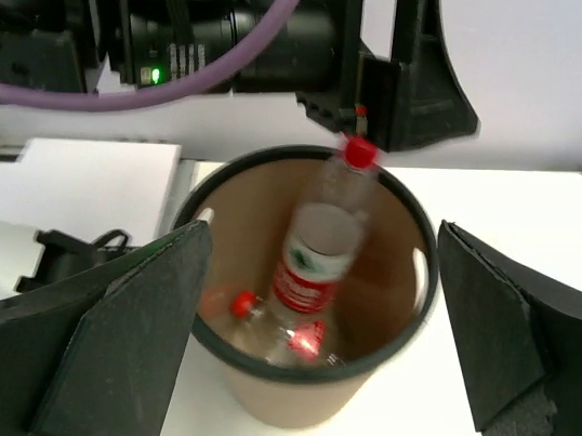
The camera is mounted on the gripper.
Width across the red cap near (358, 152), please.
about 0.8 in
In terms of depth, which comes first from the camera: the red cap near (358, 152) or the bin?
the red cap
